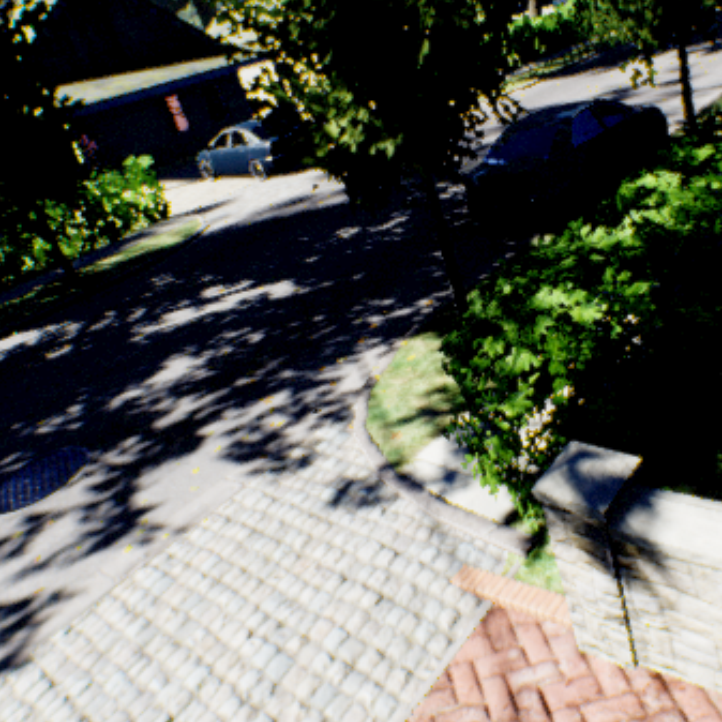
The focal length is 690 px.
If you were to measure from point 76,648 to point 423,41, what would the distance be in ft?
19.5

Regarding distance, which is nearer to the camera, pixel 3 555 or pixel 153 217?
pixel 3 555

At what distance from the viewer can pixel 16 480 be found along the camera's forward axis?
9.15 meters

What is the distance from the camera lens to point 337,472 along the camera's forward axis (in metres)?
7.07

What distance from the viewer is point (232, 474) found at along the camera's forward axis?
771 cm

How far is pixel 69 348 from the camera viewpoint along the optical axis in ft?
42.3

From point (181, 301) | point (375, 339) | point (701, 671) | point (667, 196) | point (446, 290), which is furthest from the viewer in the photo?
point (181, 301)

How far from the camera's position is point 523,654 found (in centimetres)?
457

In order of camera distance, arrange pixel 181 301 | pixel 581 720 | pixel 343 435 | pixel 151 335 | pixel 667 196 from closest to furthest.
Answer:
pixel 581 720 < pixel 667 196 < pixel 343 435 < pixel 151 335 < pixel 181 301

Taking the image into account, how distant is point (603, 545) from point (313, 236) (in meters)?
11.7

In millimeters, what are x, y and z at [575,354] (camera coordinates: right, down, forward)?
(1490, -54, 4558)

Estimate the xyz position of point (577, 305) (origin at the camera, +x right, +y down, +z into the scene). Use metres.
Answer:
(1.58, -0.41, 4.76)

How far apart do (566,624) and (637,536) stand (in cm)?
138

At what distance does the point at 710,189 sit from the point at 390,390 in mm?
4077

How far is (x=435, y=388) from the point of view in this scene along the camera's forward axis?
7678 millimetres

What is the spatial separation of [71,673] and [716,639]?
4779mm

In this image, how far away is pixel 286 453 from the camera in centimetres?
772

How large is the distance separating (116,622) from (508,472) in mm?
3499

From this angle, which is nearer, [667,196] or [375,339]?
[667,196]

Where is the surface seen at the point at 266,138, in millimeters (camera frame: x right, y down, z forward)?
(-2659, -6707, 20600)

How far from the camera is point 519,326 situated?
4955mm

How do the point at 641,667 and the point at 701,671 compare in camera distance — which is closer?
the point at 701,671

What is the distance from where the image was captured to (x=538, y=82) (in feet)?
80.0
